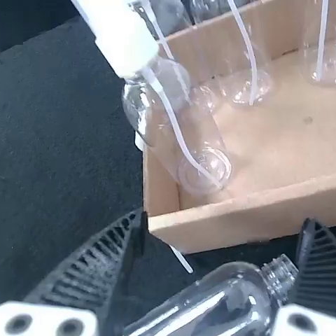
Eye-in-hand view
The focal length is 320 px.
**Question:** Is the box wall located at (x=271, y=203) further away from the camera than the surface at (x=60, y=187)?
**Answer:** No

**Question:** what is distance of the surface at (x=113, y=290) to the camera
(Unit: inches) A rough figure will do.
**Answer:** 4

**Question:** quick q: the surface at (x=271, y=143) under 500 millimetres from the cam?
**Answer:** Yes

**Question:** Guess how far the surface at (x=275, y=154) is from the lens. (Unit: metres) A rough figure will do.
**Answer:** 0.24

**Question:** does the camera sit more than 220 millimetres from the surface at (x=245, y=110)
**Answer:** Yes

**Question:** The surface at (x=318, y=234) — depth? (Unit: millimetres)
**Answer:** 108

